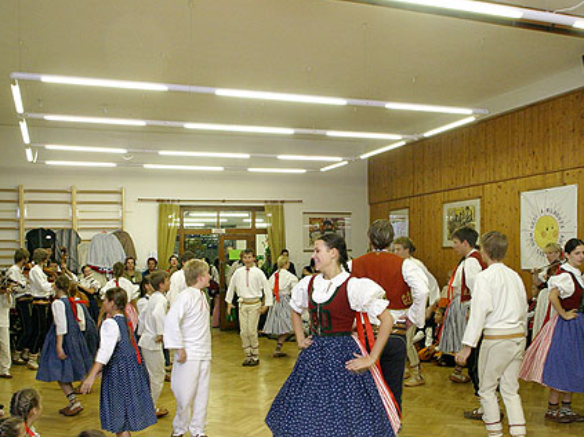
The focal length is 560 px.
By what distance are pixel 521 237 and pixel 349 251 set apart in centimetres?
489

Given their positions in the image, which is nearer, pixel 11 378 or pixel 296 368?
pixel 296 368

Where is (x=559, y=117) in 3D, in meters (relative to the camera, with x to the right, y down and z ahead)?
(3.86, -1.45, 8.14)

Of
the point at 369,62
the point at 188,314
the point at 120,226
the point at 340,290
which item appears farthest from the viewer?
the point at 120,226

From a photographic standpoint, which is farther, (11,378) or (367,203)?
(367,203)

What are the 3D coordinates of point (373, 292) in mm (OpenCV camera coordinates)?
(449, 413, 3096)

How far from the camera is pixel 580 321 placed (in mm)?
4734

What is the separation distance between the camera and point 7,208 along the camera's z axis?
36.1 ft

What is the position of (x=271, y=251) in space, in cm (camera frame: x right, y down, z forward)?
(-47, 76, 1275)

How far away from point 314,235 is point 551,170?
602cm

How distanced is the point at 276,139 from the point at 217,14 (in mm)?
6771

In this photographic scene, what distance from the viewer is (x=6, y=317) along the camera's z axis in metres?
7.60

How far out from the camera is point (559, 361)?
4.65 m

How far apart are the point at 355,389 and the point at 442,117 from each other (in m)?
9.07

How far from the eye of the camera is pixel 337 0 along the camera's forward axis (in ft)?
18.0

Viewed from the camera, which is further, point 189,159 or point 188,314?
point 189,159

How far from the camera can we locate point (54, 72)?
8.08 m

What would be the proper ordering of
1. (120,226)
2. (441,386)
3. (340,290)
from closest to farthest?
1. (340,290)
2. (441,386)
3. (120,226)

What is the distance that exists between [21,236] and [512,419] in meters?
9.72

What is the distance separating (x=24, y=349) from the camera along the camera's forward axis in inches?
325

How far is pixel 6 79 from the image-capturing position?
27.2 ft

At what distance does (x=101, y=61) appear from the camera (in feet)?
24.8

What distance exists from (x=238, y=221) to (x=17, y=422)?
999 centimetres
